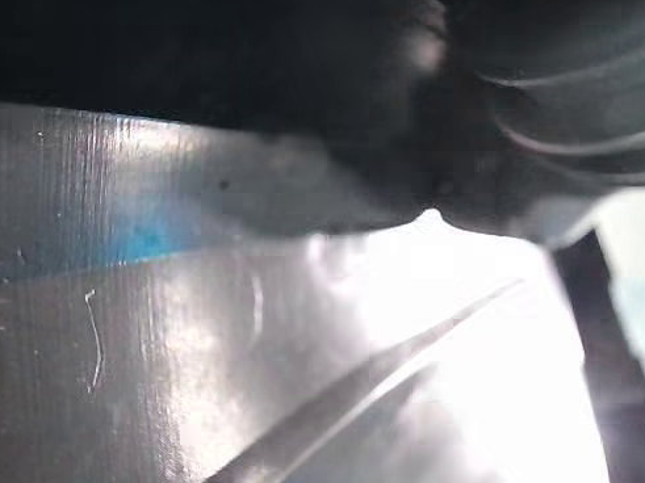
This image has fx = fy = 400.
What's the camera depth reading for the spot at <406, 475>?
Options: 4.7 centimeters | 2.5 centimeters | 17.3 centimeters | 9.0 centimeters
9.0 centimeters
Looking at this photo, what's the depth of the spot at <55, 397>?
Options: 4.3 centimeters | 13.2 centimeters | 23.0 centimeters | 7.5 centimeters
4.3 centimeters
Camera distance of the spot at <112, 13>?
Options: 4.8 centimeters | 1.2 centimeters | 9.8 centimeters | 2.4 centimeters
4.8 centimeters
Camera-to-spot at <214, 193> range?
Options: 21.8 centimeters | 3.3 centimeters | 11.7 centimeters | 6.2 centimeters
6.2 centimeters
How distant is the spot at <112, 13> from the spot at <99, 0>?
0.2 centimeters.
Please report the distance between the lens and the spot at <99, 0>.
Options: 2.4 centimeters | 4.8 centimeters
4.8 centimeters
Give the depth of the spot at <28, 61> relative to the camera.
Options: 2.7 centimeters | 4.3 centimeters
4.3 centimeters
